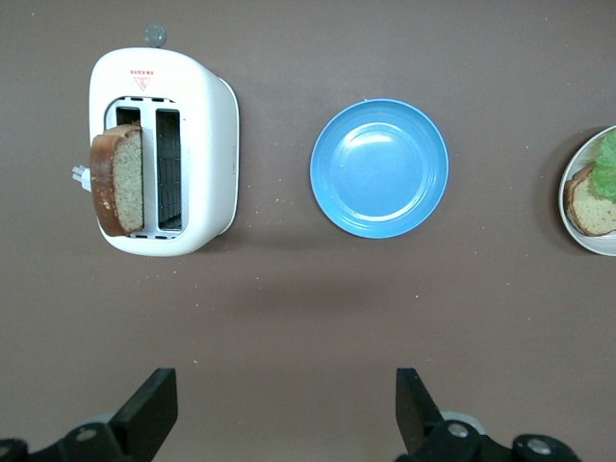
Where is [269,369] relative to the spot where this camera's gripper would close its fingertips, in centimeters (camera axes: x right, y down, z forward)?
(-6.0, 16.1, 45.6)

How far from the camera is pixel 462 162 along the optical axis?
55.5 centimetres

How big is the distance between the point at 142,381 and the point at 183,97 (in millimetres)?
482

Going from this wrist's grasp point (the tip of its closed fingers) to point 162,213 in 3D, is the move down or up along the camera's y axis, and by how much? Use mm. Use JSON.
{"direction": "up", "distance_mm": 88}

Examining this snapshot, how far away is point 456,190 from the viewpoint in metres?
0.564

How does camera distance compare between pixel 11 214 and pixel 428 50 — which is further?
pixel 11 214

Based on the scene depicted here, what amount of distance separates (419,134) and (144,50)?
36.3 centimetres

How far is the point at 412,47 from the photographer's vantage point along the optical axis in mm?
523

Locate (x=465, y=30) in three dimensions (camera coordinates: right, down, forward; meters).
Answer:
(0.216, -0.288, 0.518)

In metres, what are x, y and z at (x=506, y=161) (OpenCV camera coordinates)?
(0.293, -0.111, 0.555)

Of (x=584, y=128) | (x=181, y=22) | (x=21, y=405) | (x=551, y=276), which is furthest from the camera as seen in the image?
(x=21, y=405)

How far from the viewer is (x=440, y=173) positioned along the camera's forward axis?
53.9cm

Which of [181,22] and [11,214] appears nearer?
[181,22]

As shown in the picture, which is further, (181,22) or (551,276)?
(551,276)

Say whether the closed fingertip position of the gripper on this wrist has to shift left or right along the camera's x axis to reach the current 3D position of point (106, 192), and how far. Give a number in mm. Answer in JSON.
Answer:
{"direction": "left", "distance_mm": 172}

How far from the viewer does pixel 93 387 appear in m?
0.626

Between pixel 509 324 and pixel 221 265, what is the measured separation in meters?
0.477

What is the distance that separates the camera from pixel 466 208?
1.868ft

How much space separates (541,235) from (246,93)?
0.498m

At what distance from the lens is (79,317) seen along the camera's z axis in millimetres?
599

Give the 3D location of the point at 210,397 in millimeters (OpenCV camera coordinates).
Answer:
(-171, 277, 631)

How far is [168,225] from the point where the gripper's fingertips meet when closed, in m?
0.326

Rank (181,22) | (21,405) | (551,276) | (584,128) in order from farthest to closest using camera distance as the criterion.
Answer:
(21,405), (551,276), (584,128), (181,22)

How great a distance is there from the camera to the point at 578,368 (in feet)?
2.049

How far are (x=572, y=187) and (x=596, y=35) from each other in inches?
8.39

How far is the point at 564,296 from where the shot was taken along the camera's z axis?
59.9 centimetres

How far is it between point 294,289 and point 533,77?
0.471m
